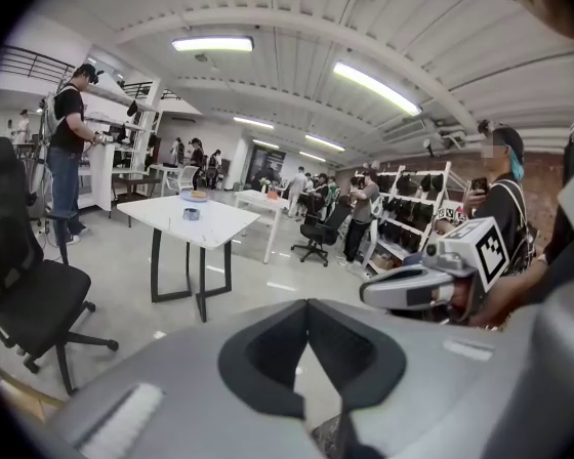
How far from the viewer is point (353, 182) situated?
13.335ft

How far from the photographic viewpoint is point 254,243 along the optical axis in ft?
8.029

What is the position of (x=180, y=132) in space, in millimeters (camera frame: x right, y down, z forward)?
(-3944, -3483, 4541)

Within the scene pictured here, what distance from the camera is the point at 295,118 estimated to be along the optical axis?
378.0 centimetres

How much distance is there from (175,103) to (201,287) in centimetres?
668.1

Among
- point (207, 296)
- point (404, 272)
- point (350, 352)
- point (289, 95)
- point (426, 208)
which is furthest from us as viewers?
point (289, 95)

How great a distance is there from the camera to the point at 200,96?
10.831 feet

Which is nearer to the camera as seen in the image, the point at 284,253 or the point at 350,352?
the point at 350,352

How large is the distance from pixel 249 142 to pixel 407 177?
5057 mm

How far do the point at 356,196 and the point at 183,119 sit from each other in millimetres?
6387

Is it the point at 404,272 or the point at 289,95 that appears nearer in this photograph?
the point at 404,272

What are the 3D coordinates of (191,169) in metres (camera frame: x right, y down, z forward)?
(-2.010, -1.228, 2.856)

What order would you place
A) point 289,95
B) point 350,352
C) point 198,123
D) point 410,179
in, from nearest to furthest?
point 350,352 → point 410,179 → point 289,95 → point 198,123

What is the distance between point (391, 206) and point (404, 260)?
1.064 meters

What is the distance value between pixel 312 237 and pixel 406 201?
5.195ft

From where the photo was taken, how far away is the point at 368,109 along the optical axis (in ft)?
7.205

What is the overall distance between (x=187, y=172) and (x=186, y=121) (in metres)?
3.595

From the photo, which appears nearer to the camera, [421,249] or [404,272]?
[404,272]

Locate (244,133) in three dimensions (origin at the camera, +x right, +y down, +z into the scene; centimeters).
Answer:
(-154.4, -335.4, 485.8)

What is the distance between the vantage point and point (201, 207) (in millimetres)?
1033

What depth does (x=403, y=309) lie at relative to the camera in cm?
14.2

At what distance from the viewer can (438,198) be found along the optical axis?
4.569 ft

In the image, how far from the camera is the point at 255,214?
1248mm
